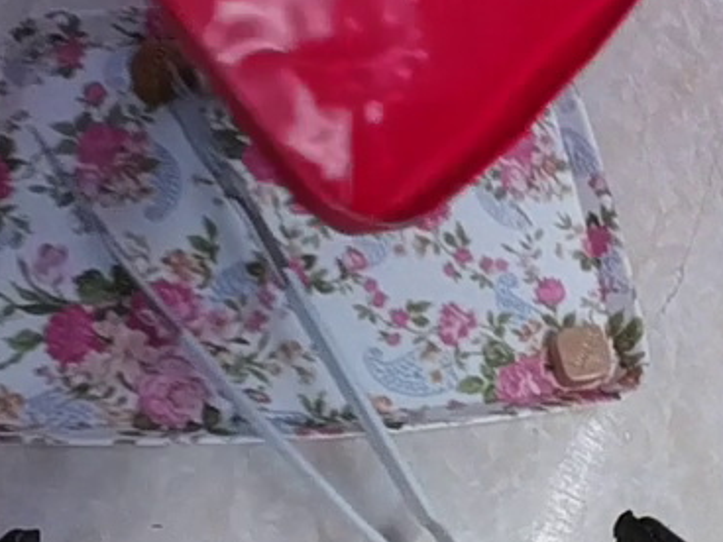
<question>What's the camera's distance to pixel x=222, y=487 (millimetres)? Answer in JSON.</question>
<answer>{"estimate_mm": 262}</answer>
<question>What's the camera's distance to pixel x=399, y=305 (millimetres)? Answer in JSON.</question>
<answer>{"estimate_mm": 304}</answer>
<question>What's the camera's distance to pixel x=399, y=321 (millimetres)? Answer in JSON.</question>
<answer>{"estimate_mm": 301}</answer>
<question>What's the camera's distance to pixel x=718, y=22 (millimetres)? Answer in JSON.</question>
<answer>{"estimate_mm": 426}</answer>
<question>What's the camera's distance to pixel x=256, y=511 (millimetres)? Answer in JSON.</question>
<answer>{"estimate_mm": 261}</answer>
